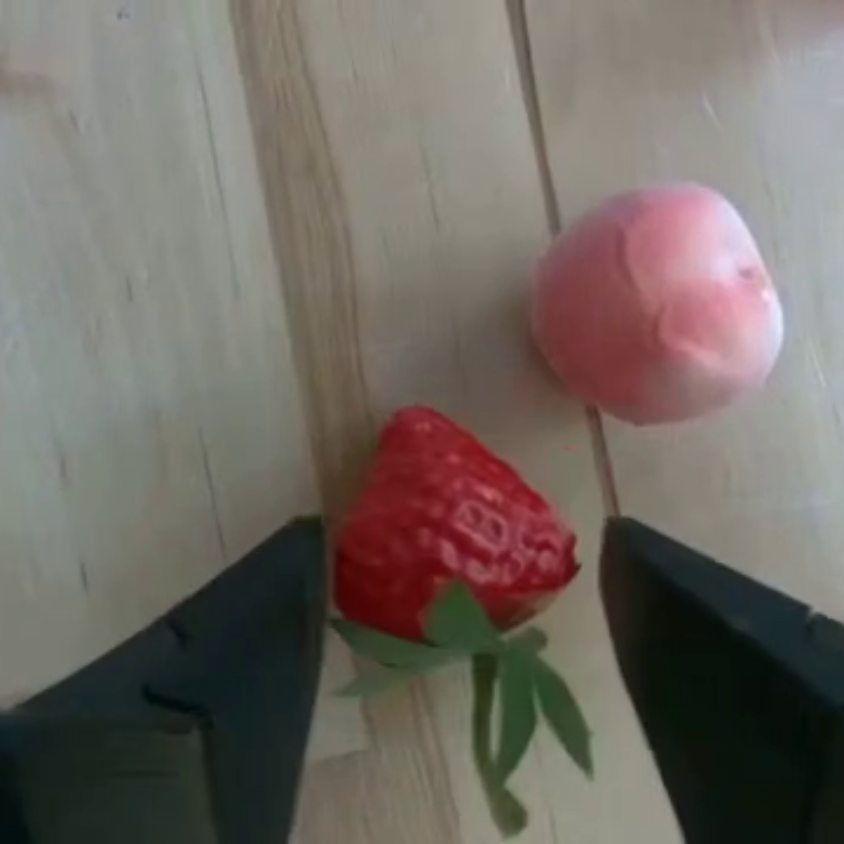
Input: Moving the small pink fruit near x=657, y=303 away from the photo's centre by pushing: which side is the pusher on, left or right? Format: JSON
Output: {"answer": "left"}
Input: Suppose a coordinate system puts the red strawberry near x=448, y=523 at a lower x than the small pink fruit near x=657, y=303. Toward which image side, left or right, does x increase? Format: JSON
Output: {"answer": "right"}
